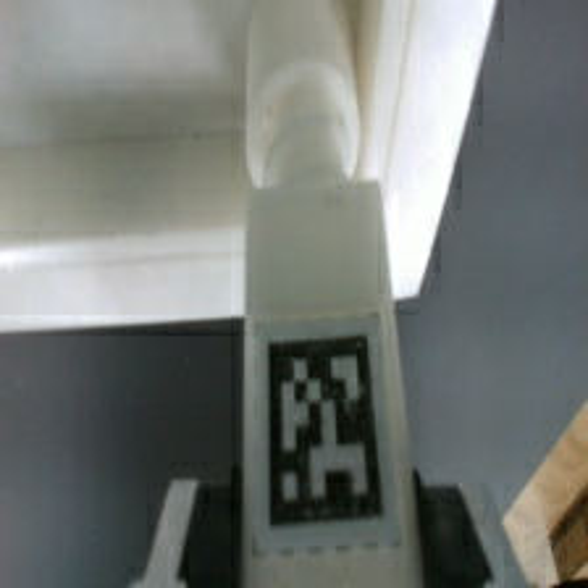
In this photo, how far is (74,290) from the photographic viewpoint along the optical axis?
0.477 feet

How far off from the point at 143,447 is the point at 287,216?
0.215 metres

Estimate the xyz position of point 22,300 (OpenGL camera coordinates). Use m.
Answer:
(-0.097, -0.002, -0.146)

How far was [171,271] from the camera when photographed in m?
0.145

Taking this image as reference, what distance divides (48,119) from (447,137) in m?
0.133

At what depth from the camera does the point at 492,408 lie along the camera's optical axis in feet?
0.911

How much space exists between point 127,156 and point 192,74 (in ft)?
0.097

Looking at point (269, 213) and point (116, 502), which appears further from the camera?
point (116, 502)

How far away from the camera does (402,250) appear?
14.7 centimetres

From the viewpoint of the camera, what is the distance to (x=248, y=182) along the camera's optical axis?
145mm

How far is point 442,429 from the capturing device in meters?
0.288

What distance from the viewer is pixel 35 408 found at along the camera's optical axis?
23.6 centimetres

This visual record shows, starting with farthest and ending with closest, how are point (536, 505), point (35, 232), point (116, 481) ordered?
point (536, 505) > point (116, 481) > point (35, 232)

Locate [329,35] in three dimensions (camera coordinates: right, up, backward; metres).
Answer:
(0.009, 0.041, -0.119)

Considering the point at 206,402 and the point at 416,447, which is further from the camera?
the point at 416,447

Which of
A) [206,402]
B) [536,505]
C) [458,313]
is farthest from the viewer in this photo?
[536,505]

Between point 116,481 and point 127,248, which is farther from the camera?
point 116,481

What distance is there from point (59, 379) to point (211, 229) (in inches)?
5.40

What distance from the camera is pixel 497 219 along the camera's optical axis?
0.619 feet

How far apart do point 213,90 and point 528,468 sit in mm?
309

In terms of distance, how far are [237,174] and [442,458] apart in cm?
23.0

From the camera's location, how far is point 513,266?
206 mm

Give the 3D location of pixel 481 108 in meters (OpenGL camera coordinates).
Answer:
(0.070, 0.039, -0.158)
